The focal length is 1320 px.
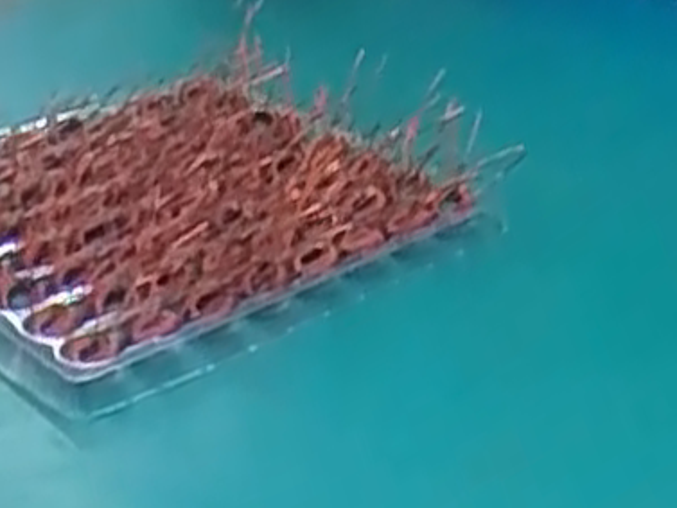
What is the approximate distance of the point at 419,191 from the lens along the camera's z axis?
2.467 feet

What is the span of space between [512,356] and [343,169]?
167mm

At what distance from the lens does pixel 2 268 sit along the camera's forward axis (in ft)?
2.249

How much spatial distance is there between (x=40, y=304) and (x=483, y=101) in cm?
31.0

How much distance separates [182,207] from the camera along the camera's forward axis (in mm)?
740

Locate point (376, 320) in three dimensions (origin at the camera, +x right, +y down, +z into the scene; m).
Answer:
(0.019, 0.034, 0.682)

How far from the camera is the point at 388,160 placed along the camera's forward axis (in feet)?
2.564

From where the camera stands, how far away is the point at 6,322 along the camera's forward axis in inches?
25.11

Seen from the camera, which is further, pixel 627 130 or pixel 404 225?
pixel 627 130

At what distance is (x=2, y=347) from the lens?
2.080 feet

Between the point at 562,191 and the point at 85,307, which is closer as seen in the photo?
the point at 85,307

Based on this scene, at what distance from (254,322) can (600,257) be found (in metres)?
0.207

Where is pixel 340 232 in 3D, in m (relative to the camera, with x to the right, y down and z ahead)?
(0.001, -0.012, 0.714)

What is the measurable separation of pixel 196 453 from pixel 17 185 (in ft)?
0.866

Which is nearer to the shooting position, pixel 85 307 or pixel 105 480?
pixel 105 480

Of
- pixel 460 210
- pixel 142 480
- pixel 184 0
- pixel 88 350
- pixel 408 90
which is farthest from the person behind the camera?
pixel 184 0

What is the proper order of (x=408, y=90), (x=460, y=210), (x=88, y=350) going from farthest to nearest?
(x=408, y=90) → (x=460, y=210) → (x=88, y=350)

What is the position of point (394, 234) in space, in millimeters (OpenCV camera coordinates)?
(31, -11, 727)

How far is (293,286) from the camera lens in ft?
2.207

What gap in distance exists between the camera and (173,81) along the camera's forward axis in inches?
35.96

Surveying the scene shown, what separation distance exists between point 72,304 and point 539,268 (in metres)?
0.254

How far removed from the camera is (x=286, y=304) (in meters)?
0.666

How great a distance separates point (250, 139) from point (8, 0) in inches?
15.71
